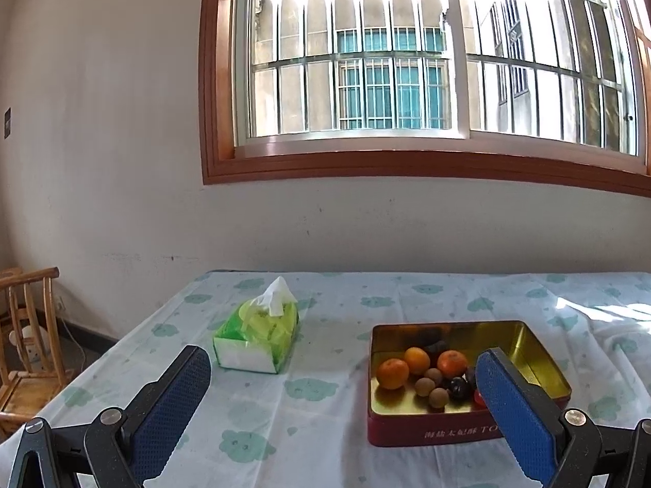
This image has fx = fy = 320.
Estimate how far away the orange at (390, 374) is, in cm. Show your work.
Physical span ≈ 4.1 cm
Edges: (378, 381), (408, 366)
Span in the image = √((408 - 378)² + (381 - 366)²) = 34 px
Depth = focal length × physical span / span in the image = 320 × 4.1 / 34 = 38.6 cm
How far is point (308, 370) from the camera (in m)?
0.42
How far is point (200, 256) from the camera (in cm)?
98.4
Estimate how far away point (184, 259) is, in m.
1.00
